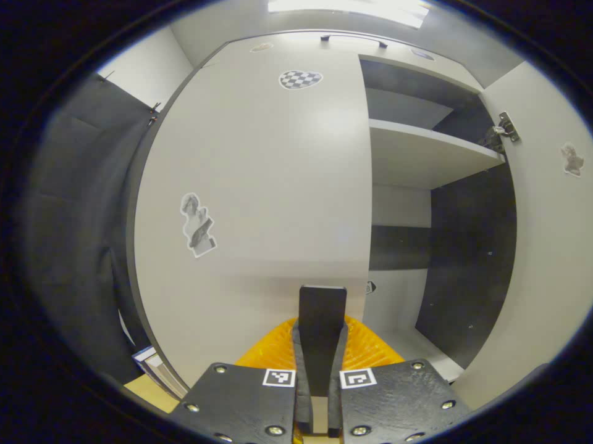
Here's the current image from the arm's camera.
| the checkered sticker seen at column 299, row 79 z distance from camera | 17.5 cm |
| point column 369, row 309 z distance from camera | 42.5 cm |
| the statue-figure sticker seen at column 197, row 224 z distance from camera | 17.0 cm |
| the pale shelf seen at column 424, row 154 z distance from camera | 23.7 cm |
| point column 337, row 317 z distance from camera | 12.1 cm |
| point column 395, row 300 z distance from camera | 41.6 cm |
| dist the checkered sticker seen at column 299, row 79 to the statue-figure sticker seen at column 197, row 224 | 21.4 cm |
